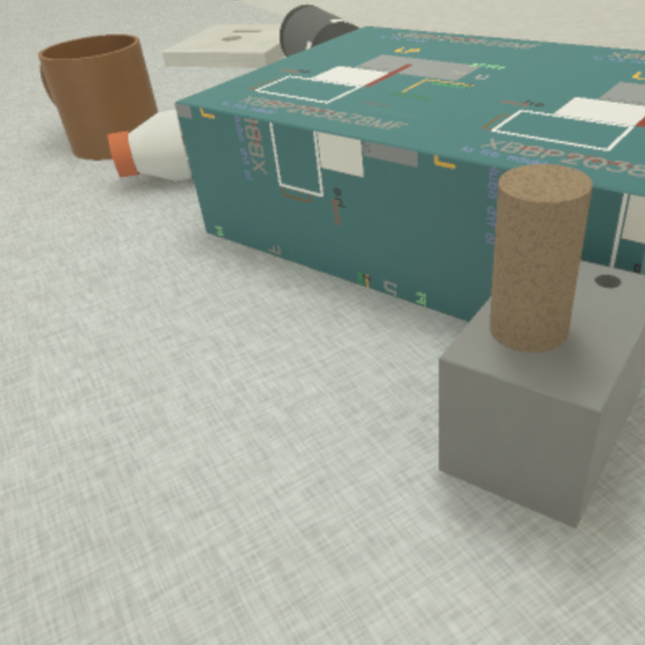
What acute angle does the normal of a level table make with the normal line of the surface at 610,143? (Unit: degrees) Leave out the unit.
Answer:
0
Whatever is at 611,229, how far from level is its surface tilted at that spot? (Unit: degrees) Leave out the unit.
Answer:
90
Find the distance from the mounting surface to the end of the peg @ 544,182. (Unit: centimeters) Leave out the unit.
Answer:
5
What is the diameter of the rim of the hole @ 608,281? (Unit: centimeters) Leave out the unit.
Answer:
1
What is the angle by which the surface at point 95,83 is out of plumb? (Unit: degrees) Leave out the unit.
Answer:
0
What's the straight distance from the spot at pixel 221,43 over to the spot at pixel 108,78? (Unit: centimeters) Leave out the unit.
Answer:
29
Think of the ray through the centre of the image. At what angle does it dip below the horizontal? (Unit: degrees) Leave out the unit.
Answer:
35
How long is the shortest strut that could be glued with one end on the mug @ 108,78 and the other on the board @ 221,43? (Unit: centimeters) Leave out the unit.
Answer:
18
